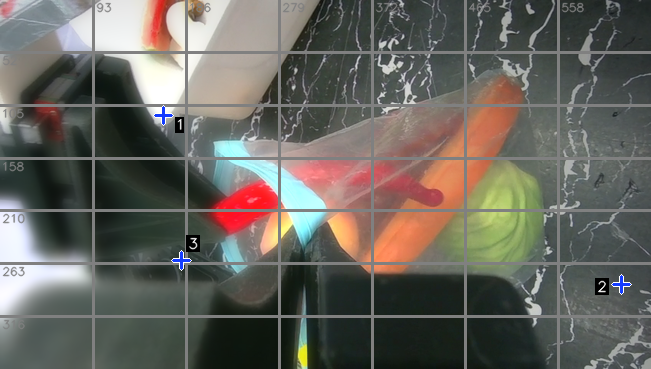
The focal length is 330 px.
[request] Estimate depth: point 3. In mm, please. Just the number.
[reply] 555
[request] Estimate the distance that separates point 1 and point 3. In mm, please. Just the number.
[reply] 288
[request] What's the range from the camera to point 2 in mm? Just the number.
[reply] 275
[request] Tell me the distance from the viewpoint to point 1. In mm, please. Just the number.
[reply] 360
